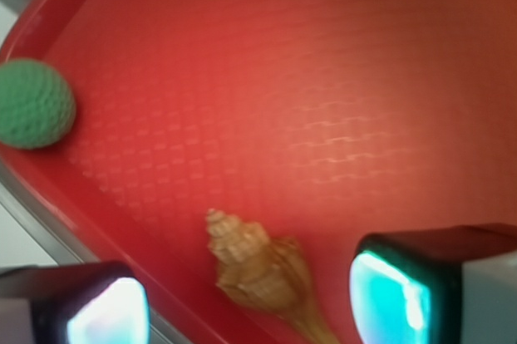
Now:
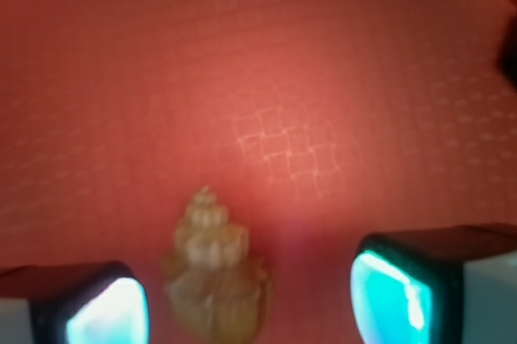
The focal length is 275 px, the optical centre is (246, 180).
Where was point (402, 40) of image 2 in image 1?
out of view
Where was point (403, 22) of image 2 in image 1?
out of view
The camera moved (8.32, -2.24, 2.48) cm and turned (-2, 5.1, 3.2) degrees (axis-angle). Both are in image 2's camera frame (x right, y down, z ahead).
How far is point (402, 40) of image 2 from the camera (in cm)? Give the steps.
Match in image 1: out of view, so can't triangulate
Estimated depth ≈ 10.9 cm
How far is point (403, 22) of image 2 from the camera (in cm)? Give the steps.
Match in image 1: out of view, so can't triangulate
Estimated depth ≈ 11.0 cm
